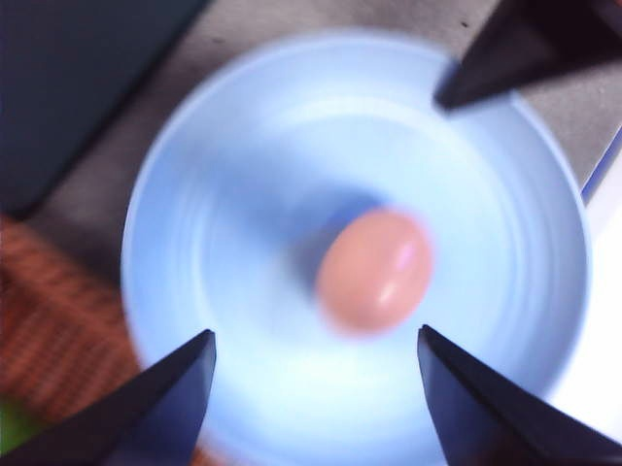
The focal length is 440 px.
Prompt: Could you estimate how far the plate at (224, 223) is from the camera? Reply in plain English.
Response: The plate at (224, 223) sits about 24.4 cm away.

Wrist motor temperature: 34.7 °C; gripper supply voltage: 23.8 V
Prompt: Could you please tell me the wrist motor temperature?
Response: It is 34.7 °C.

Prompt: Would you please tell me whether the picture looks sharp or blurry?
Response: The picture looks rather blurry, with soft edges on the objects.

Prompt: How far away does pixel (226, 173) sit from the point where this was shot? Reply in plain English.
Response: It's 24.8 cm away.

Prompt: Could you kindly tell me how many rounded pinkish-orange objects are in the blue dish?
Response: There is one rounded pinkish-orange object in the blue dish.

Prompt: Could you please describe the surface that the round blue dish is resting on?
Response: It appears to be resting on a grey, slightly speckled surface.

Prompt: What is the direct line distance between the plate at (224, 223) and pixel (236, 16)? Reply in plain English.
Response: Roughly 15.1 cm.

